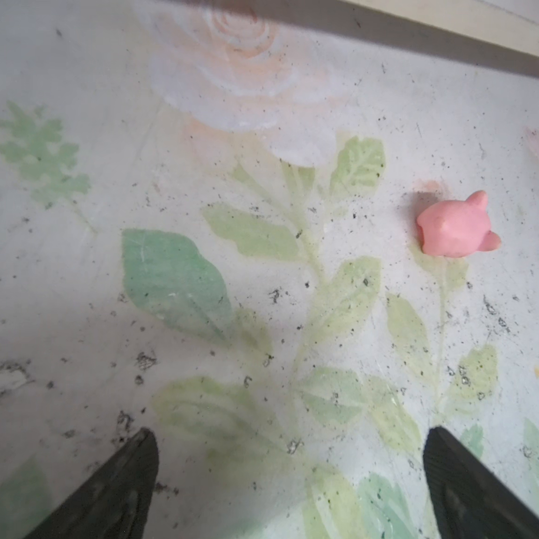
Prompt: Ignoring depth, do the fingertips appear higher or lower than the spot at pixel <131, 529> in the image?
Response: Higher

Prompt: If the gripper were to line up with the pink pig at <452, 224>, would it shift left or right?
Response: Right

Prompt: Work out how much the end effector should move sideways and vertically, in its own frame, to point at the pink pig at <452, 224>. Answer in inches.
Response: Right by 3.5 inches, up by 1.3 inches

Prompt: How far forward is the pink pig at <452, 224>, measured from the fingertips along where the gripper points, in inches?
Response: 3.9 inches

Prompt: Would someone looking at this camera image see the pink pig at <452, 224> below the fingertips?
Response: No

